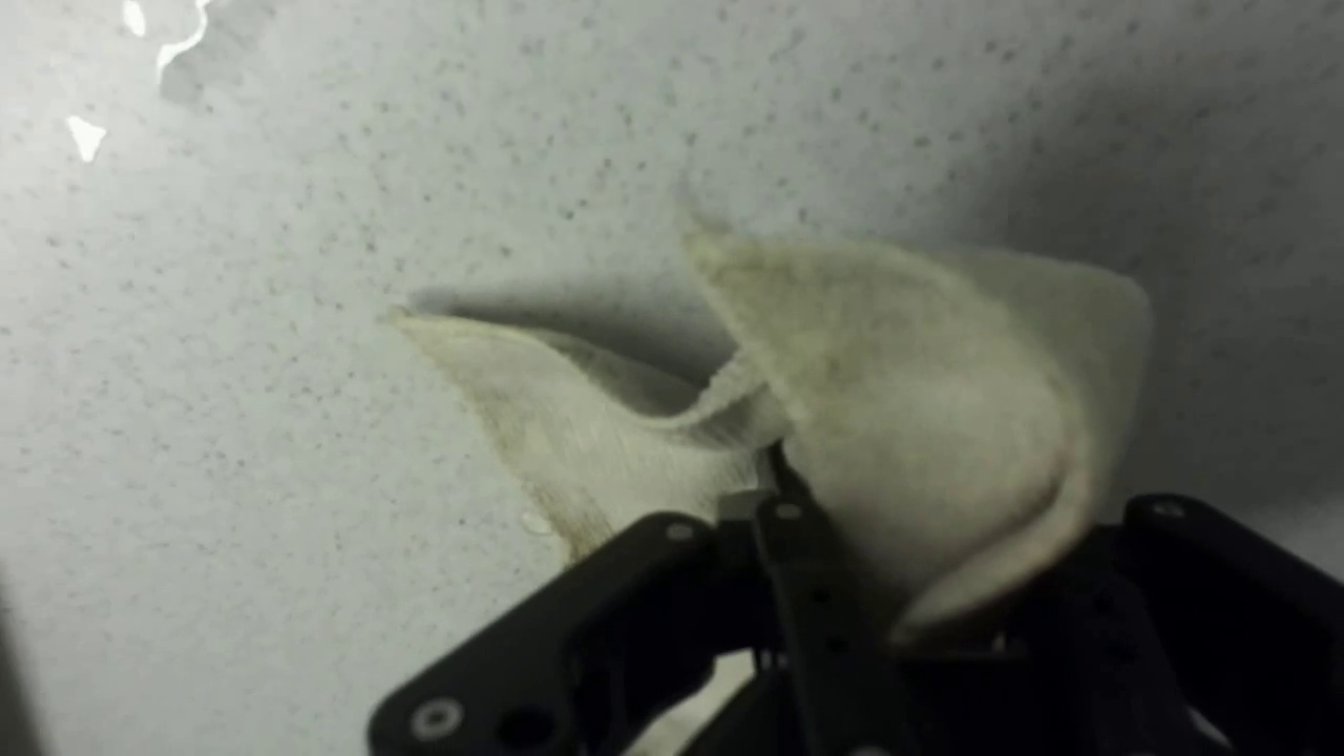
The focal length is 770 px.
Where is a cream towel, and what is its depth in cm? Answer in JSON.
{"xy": [936, 365], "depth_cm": 13.2}
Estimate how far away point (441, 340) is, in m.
0.169
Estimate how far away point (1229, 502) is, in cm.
16.5
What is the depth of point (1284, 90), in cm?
12.1
